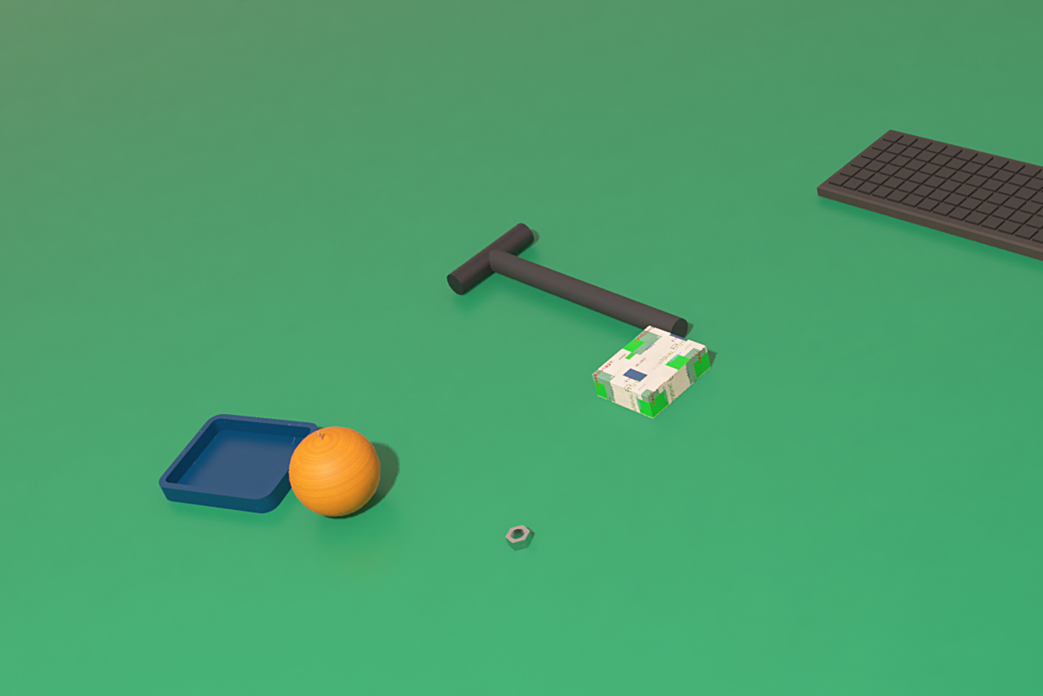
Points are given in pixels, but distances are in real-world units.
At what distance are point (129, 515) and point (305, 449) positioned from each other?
23.3cm

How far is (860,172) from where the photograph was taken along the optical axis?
1.66 meters

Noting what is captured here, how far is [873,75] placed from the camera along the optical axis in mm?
1853

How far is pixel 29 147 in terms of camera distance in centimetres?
231.7

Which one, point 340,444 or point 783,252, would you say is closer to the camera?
point 340,444

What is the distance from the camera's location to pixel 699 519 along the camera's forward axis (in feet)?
4.32

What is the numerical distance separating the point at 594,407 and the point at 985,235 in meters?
0.42

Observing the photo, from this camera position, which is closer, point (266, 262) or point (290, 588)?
point (290, 588)

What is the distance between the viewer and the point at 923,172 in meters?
1.63

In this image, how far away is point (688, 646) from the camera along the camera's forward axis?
3.957ft

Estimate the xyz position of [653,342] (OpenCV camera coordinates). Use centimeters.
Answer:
(12.7, -0.5, 148.8)

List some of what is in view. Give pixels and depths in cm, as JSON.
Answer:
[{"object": "hammer", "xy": [556, 284], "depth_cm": 162.2}, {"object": "tray", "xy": [236, 464], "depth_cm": 154.2}]

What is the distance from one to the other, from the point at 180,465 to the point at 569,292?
43.4 cm

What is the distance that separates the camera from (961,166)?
1618mm

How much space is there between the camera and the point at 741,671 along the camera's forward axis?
1.17 m

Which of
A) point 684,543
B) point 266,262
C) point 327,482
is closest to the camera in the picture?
point 684,543

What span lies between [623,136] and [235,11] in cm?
95.1

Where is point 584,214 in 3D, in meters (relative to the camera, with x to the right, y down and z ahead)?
(0.072, -0.152, 1.763)
